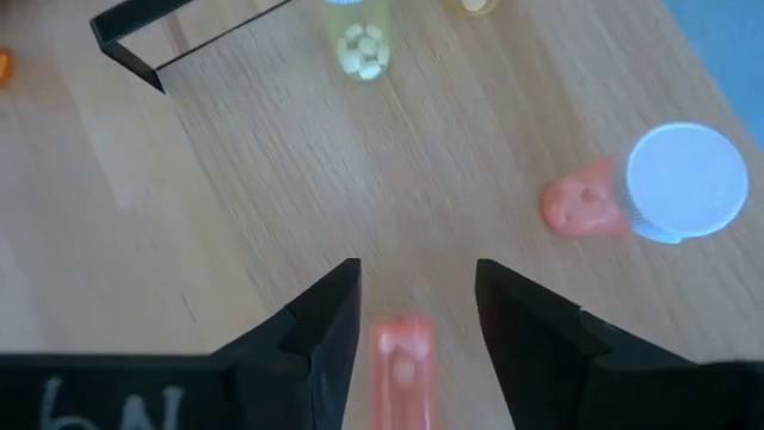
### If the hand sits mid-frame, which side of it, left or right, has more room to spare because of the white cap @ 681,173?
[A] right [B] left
[B] left

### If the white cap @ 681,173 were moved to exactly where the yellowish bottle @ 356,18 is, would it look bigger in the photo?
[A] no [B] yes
[A] no

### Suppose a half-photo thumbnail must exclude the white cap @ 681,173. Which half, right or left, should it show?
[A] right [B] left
[B] left

